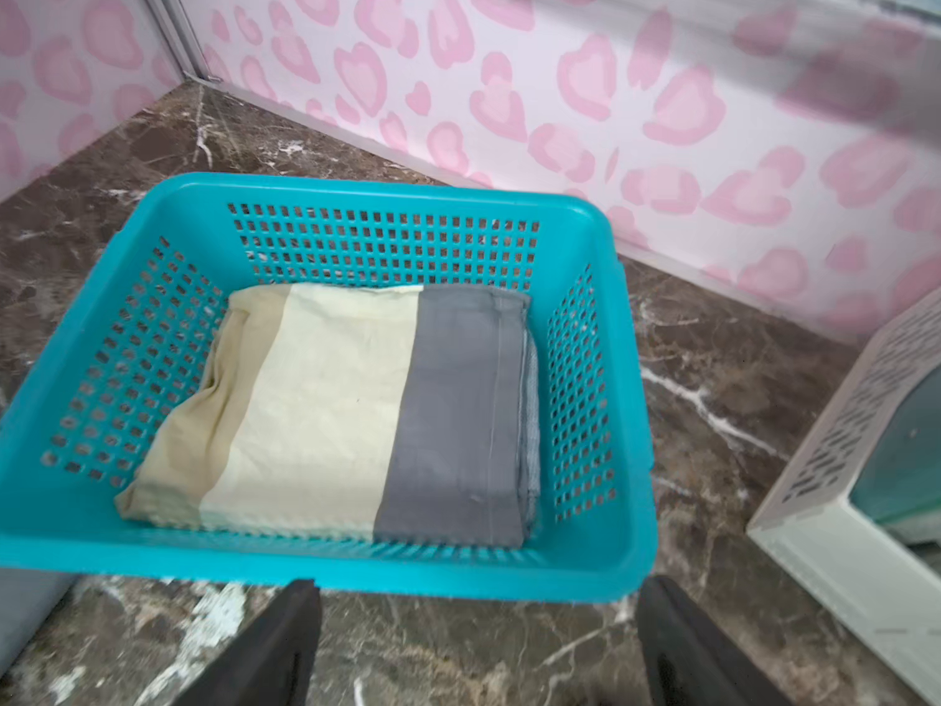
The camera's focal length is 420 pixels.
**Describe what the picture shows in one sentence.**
A teal plastic basket holding a folded beige, cream and grey cloth sits on a dark marbled surface, with a pink heart-patterned wall behind it, part of a white container on the right and dark gripper fingers at the bottom edge.

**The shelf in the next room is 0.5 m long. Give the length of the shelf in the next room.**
0.5 m

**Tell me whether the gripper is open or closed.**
Open

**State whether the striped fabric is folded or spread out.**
Folded

**how far forward must the claw go to be level with the pillowcase seen at column 346, row 411
A rough figure will do. Say it as you would aloud.**
twenty-two centimetres

**How far am I from the basket seen at column 371, row 190, measured at the fingertips? A rough figure will do. Say it as you would aloud.**
thirty centimetres

